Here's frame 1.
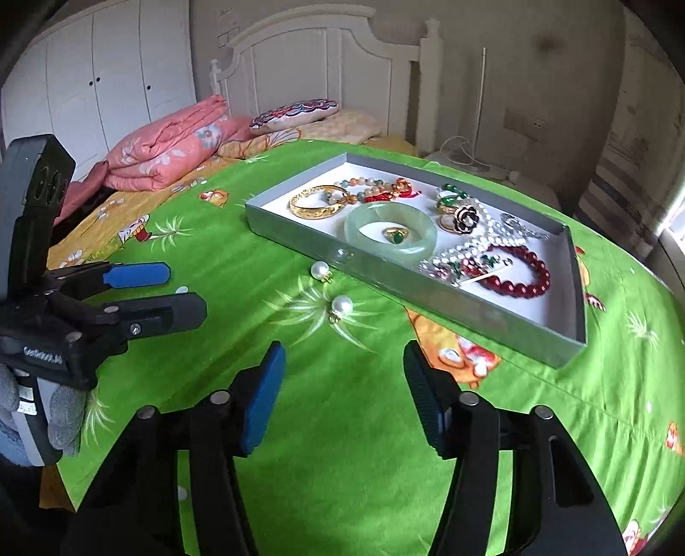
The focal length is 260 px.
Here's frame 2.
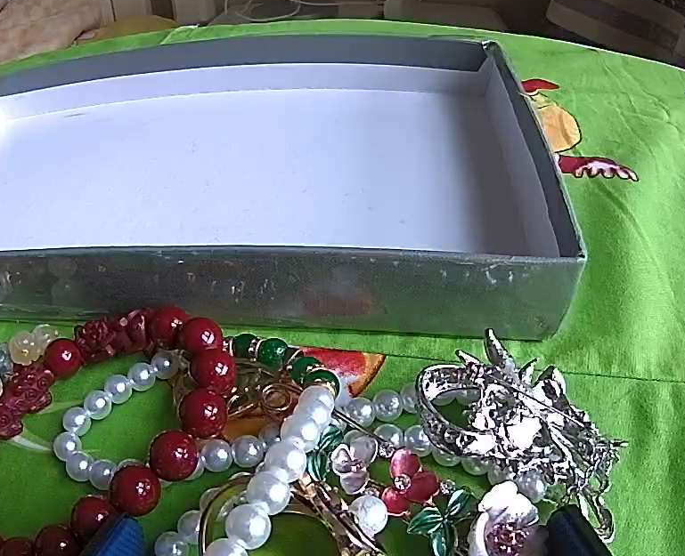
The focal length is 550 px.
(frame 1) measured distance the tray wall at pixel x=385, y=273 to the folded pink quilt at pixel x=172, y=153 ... 104.3 centimeters
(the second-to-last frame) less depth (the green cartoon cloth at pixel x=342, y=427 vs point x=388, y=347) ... the green cartoon cloth at pixel x=342, y=427
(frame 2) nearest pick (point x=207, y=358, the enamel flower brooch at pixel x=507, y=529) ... the enamel flower brooch at pixel x=507, y=529
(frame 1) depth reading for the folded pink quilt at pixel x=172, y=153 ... 77.3 centimeters
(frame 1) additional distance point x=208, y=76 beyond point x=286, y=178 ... 100.6 centimeters
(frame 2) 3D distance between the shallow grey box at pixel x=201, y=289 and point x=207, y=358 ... 2.5 centimeters
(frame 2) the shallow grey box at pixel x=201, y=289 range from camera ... 14.7 centimeters
